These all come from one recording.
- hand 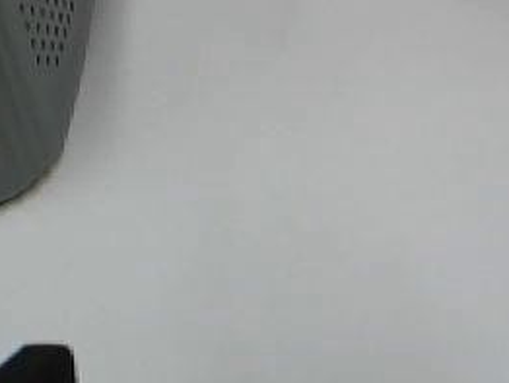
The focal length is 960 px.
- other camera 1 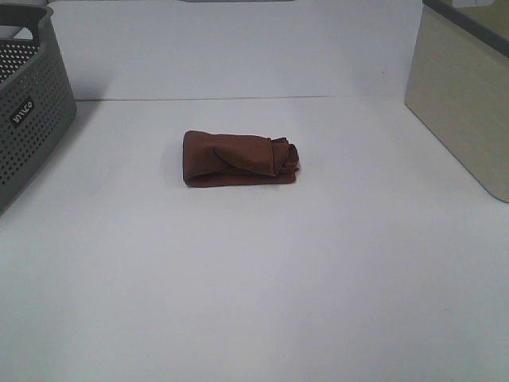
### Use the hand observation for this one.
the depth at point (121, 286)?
0.435 metres

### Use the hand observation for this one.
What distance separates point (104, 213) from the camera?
0.463 metres

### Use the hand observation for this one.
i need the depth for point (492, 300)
0.414 metres

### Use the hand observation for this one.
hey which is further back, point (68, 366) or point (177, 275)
point (177, 275)

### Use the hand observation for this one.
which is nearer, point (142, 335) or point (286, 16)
point (142, 335)

